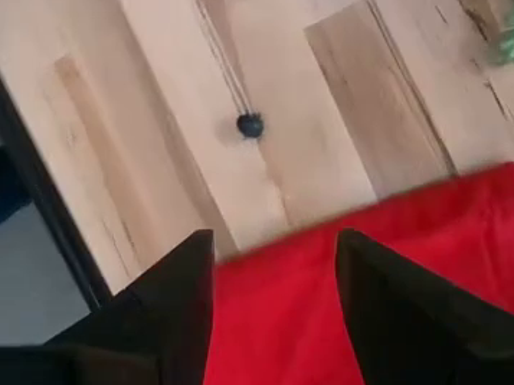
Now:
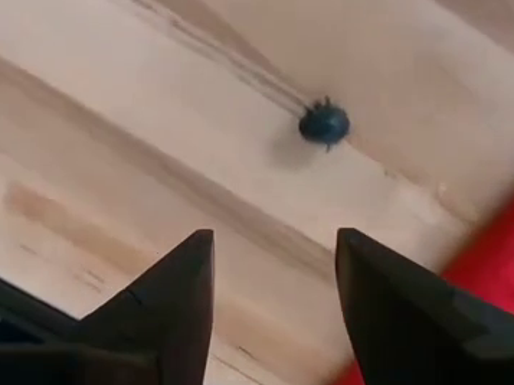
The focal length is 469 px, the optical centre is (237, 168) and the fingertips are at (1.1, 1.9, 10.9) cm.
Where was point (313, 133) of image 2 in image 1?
[242, 127]
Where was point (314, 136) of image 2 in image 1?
[242, 129]
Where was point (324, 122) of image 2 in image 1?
[251, 124]
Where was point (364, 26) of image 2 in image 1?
[297, 90]
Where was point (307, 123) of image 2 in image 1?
[242, 120]
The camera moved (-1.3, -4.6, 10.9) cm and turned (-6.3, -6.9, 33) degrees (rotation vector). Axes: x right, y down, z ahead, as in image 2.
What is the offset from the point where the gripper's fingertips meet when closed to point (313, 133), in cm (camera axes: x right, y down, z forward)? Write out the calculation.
Match in image 1: (242, 127)
Lens distortion: small
Without the rotation = (242, 127) rotated by (6.3, 6.9, -33) degrees = (258, 65)
Parallax in y = 65 − 133 = -68 px
Pixels from centre = 65 − 168 = -103 px
Depth = (focal length × move down − pixels from centre × move ahead) ÷ parallax = (469 × (-4.6) − (-103) × 10.9) ÷ (-68) = (-2157.4 − (-1122.7)) ÷ (-68) = -1034.7 ÷ (-68) = 15.2 cm
Right of the camera = (x − centre x) × depth ÷ focal length = (313 − 237) × 15.2 ÷ 469 = 2.5 cm
Down from the camera = (y − centre y) × depth ÷ focal length = (133 − 168) × 15.2 ÷ 469 = -1.1 cm
From the fingertips = (right, down, depth) − fingertips = (2.5, -1.1, 15.2) − (1.1, 1.9, 10.9) = (1.4, -3.0, 4.3) cm
Between the fingers? no
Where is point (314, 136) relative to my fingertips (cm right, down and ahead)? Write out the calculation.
Match in image 1: (242, 129)
Lens distortion: small
Without the rotation = (242, 129) rotated by (6.3, 6.9, -33) degrees = (259, 66)
Parallax in y = 66 − 136 = -70 px
Pixels from centre = 66 − 168 = -102 px
Depth = (focal length × move down − pixels from centre × move ahead) ÷ parallax = (469 × (-4.6) − (-102) × 10.9) ÷ (-70) = (-2157.4 − (-1111.8)) ÷ (-70) = -1045.6 ÷ (-70) = 14.9 cm
Right of the camera = (x − centre x) × depth ÷ focal length = (314 − 237) × 14.9 ÷ 469 = 2.4 cm
Down from the camera = (y − centre y) × depth ÷ focal length = (136 − 168) × 14.9 ÷ 469 = -1.0 cm
From the fingertips = (right, down, depth) − fingertips = (2.4, -1.0, 14.9) − (1.1, 1.9, 10.9) = (1.3, -2.9, 4.0) cm
Between the fingers? no
